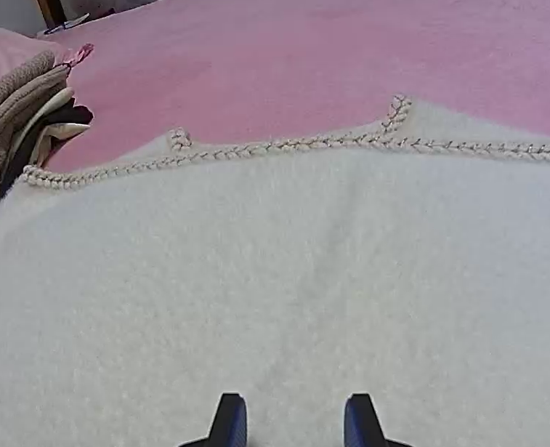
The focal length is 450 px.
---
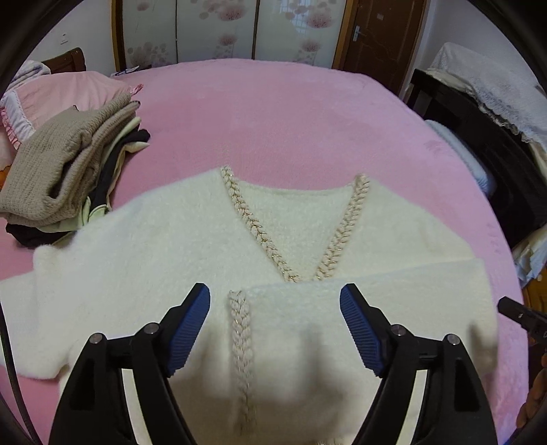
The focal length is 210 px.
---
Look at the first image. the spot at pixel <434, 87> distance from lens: 39.3cm.
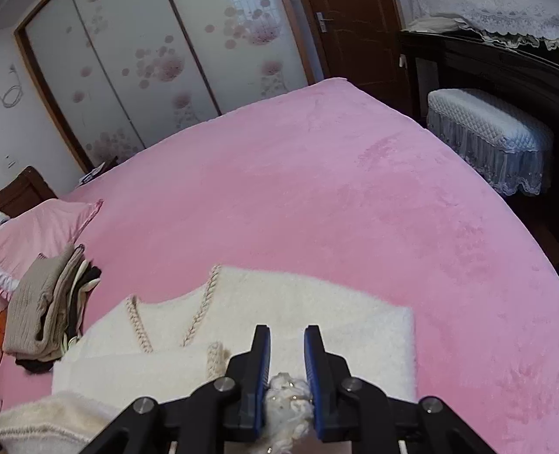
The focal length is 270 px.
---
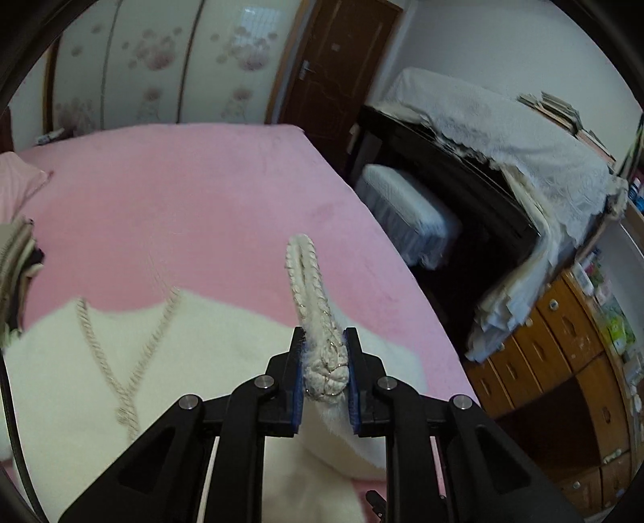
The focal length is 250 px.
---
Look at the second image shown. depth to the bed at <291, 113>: 43.1cm.
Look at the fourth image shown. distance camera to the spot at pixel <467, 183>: 90.4cm.
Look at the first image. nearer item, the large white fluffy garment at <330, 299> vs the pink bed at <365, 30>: The large white fluffy garment.
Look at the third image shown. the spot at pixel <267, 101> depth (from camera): 120.2cm.
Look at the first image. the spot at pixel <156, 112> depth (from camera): 49.4cm.
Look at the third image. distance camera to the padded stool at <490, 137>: 75.2cm.
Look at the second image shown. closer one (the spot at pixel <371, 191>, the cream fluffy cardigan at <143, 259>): The cream fluffy cardigan at <143, 259>.
